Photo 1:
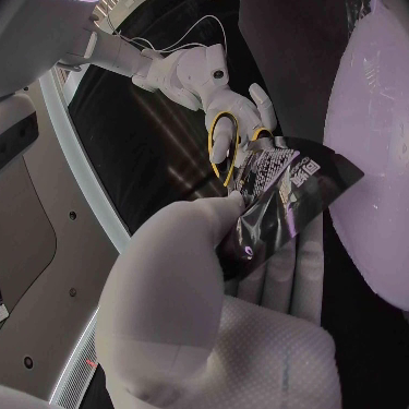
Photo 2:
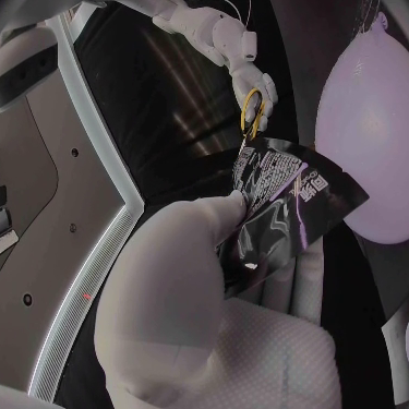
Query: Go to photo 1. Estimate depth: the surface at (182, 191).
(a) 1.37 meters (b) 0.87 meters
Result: a
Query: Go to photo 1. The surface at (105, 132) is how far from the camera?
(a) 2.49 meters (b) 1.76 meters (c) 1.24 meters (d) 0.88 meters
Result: c
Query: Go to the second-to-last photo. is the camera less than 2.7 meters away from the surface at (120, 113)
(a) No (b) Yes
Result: b
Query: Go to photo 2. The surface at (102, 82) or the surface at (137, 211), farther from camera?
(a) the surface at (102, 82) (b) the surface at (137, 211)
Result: b
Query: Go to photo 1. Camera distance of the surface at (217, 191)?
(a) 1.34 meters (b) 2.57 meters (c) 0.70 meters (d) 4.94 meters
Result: a
